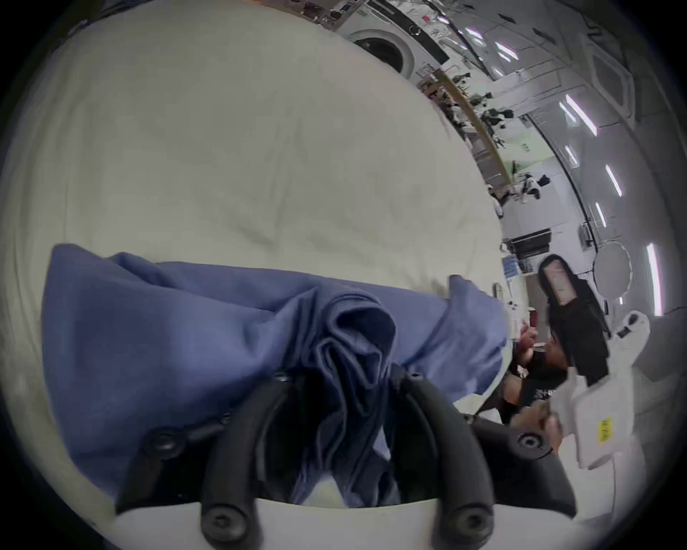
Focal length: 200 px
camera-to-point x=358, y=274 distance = 159 mm
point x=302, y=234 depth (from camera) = 136 mm
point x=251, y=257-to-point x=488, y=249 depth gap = 364 mm
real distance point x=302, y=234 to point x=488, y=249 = 552 mm
